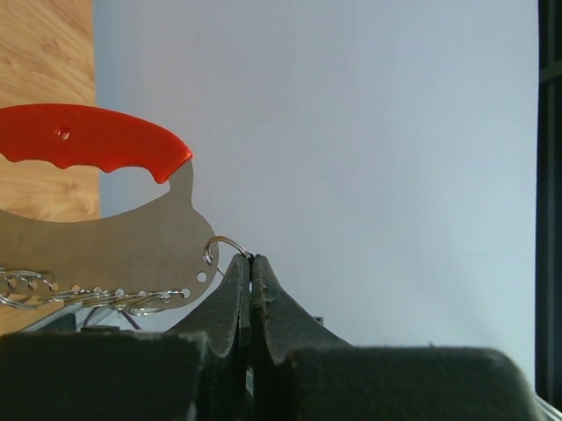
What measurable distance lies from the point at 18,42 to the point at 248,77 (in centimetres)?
43.7

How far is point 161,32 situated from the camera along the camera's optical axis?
81.2 cm

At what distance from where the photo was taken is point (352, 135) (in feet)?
2.752

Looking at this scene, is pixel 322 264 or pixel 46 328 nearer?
pixel 46 328

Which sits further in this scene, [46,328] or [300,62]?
[300,62]

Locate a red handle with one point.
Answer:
[68, 135]

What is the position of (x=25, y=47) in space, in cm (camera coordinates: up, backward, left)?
(23.7, -52.2, 37.1)

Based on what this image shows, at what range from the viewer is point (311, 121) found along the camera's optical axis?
0.834 m

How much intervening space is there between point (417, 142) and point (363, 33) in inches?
10.33

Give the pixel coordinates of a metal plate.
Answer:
[68,241]

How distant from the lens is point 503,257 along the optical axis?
86.4cm

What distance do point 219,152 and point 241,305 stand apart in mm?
760

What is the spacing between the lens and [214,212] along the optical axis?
32.72 inches

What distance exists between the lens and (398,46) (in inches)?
32.90

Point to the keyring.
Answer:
[226, 239]

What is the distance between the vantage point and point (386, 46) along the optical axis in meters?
0.835

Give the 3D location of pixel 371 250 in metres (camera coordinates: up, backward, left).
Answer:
(-0.088, -0.850, -0.198)

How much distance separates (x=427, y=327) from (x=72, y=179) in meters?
0.794

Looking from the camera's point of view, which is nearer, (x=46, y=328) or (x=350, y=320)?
(x=46, y=328)

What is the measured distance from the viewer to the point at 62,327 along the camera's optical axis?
0.587m
